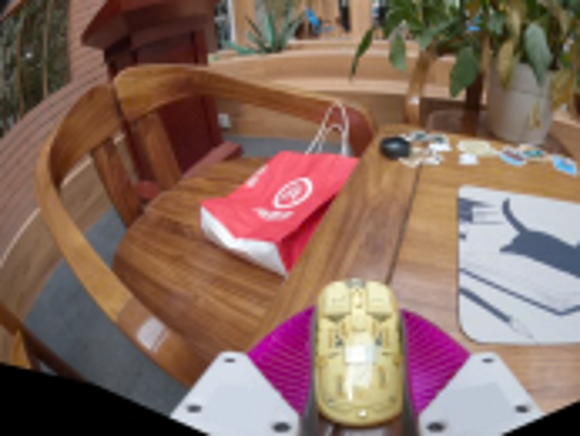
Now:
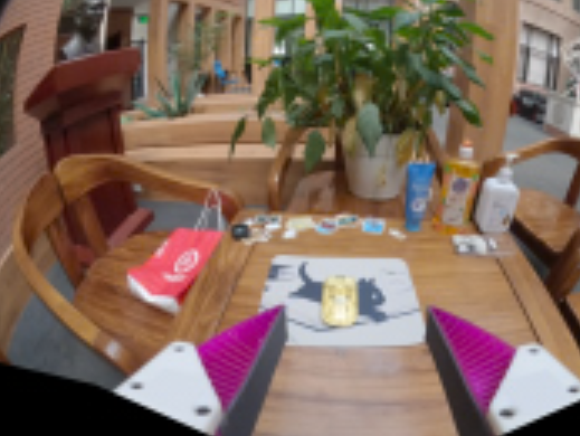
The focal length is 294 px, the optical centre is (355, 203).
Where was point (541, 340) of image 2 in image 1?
out of view
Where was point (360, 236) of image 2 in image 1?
[556, 175]
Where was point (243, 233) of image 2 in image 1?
[399, 150]
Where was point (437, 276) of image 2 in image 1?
out of view
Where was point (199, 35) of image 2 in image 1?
out of view
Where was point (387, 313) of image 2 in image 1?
out of view
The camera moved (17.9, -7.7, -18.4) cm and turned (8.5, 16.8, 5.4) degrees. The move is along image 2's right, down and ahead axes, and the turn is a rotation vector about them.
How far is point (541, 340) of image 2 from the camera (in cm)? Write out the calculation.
Match in image 1: out of view, so can't triangulate
Estimated depth ≈ 37.6 cm
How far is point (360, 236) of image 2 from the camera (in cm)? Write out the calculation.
Match in image 1: (556, 175)
Lens distortion: too large to triangulate
Estimated depth ≈ 63.7 cm
